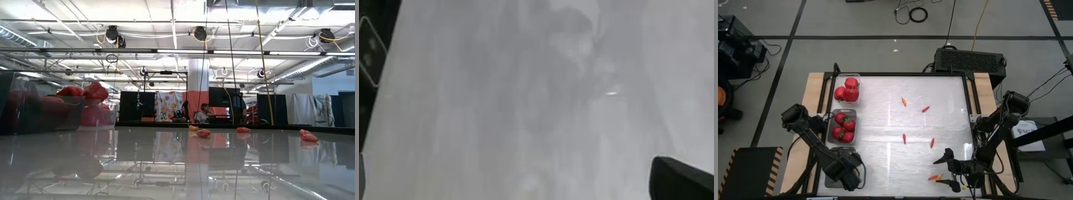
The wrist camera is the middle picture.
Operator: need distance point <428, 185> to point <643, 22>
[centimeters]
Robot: 20 cm
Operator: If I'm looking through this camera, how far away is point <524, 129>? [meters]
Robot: 0.26 m
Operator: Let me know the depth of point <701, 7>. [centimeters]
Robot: 33 cm
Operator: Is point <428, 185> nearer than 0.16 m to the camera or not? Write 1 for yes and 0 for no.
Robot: 0
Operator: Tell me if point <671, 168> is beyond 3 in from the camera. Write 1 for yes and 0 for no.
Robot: 1
